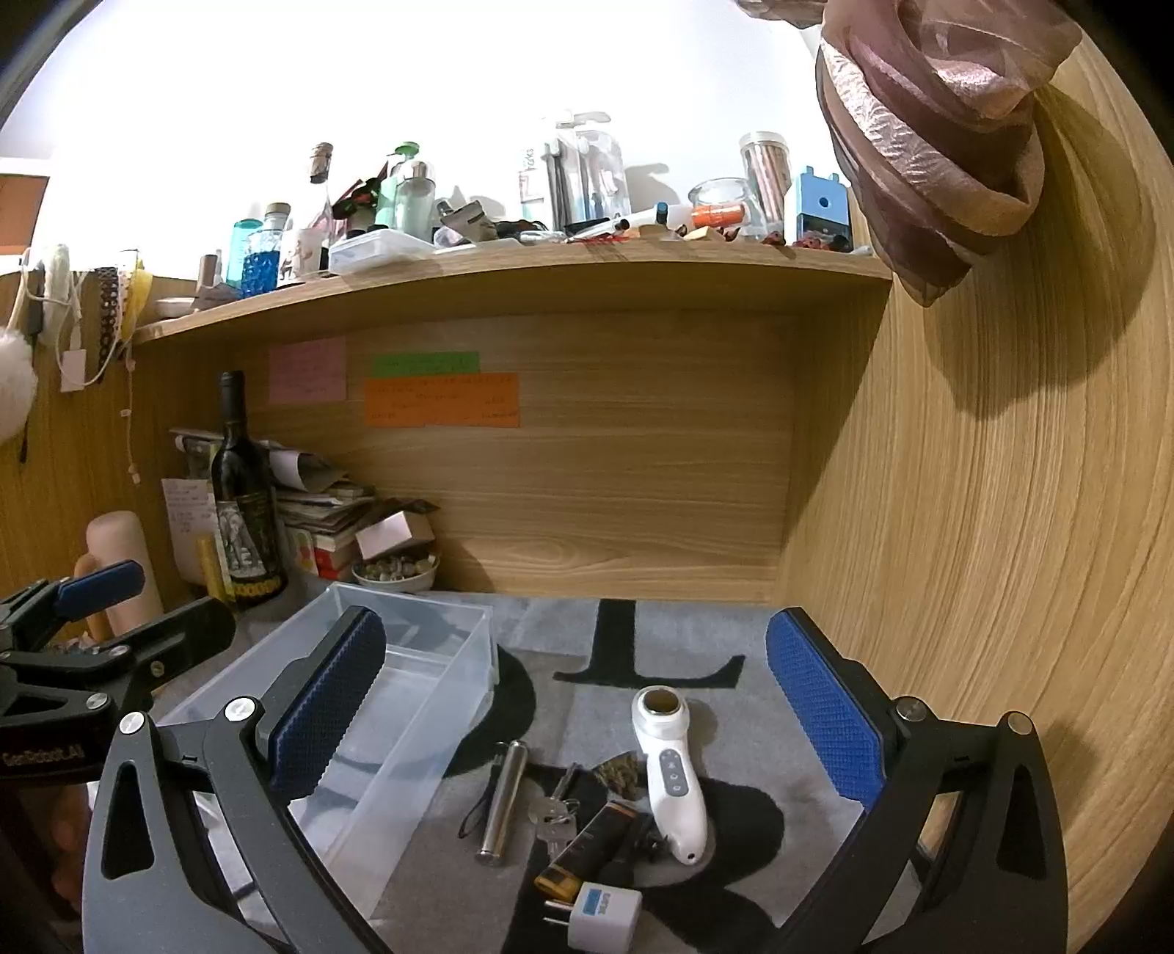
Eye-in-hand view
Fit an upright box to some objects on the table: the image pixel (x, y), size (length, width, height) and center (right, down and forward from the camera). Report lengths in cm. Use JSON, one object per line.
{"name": "white handheld beauty device", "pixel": [661, 718], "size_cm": [13.2, 3.6, 3.2], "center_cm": [5.3, 19.1, 24.5]}

